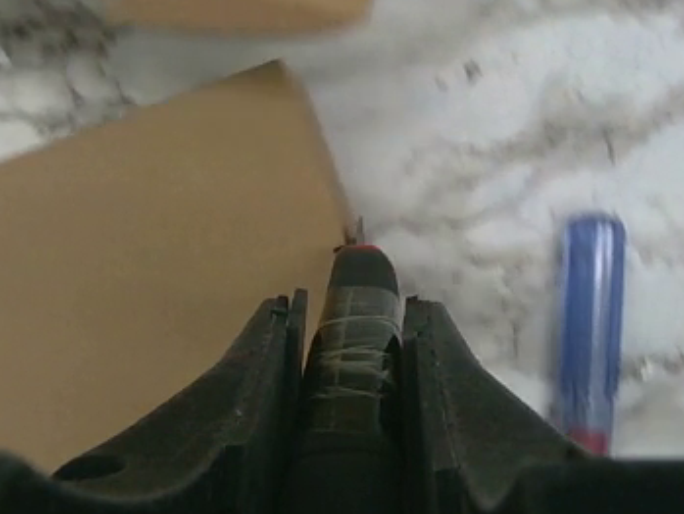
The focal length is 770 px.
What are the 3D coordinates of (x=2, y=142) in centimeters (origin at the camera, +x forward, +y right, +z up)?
(30.7, -13.2, 4.5)

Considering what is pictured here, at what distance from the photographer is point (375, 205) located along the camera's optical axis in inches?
11.72

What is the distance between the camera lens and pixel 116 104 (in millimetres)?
304

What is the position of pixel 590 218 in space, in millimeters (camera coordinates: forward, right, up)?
(279, 92, 14)

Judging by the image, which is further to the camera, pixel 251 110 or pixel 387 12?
pixel 387 12

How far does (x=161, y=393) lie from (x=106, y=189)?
0.215ft

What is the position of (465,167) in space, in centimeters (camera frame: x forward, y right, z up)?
(29.5, 4.8, 3.5)

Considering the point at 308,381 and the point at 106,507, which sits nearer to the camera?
the point at 106,507

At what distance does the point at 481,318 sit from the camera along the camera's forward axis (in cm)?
29.5

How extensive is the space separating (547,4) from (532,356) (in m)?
0.14

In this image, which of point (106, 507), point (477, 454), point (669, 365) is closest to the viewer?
point (106, 507)

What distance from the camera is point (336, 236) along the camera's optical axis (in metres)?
0.24

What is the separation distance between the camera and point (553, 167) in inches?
11.54

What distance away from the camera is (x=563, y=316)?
0.945ft

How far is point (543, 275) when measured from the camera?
11.56 inches

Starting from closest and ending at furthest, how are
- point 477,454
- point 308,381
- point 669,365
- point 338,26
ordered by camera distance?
1. point 477,454
2. point 308,381
3. point 338,26
4. point 669,365

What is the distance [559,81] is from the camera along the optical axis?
0.961 ft

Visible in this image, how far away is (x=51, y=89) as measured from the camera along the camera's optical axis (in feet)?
1.00

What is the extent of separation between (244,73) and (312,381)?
0.455 feet

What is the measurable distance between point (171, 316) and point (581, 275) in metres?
0.15

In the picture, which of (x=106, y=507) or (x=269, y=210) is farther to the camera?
(x=269, y=210)

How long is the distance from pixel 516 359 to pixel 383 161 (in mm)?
92

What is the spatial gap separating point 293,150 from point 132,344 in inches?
3.05
